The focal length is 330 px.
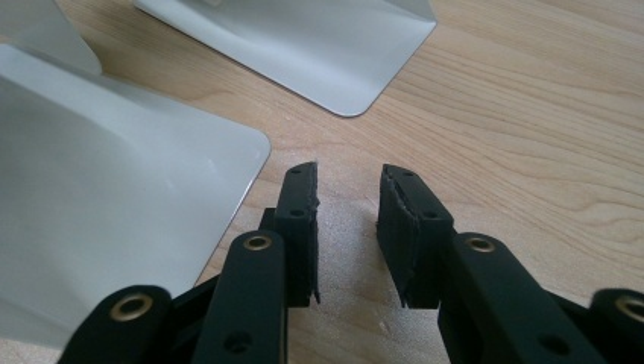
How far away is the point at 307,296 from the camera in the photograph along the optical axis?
0.252ft

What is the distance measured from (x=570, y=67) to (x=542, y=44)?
0.061 feet

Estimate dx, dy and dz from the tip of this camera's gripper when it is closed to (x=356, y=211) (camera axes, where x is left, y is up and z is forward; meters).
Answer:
(-0.003, -0.002, 0.003)

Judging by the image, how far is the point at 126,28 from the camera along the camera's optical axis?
15.8cm

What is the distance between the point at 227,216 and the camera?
0.111m

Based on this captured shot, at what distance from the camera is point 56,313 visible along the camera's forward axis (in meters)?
0.093

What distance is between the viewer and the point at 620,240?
11.5 cm

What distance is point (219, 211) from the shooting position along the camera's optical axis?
4.41 inches

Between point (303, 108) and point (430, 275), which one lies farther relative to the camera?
point (303, 108)

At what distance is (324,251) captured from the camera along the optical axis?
107 mm

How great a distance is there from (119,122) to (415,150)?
0.385 feet

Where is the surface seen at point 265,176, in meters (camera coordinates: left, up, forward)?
(0.020, 0.002, 0.120)

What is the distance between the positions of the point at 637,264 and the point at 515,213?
4.1 centimetres

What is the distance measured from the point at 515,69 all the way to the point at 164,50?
167 mm

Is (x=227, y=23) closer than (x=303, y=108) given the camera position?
No

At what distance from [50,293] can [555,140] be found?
189 mm

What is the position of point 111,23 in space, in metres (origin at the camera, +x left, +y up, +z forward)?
(0.102, 0.078, 0.159)

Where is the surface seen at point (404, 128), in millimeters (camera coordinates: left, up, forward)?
(-35, 23, 135)

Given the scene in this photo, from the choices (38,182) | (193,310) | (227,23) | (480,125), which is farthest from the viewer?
(227,23)

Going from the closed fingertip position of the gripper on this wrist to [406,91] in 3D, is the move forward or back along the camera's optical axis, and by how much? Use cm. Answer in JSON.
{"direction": "forward", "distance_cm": 3.4}

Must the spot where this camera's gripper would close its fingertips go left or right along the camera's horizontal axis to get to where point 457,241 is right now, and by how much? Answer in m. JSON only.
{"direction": "right", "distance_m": 0.020}

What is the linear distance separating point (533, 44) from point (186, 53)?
17.4cm

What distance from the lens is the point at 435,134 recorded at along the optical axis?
0.442 ft

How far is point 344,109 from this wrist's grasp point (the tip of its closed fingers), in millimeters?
46

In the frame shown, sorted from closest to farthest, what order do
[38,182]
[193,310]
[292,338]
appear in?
[193,310]
[292,338]
[38,182]

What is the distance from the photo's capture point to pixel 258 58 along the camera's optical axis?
5.92 inches

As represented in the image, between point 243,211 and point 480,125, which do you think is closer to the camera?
point 243,211
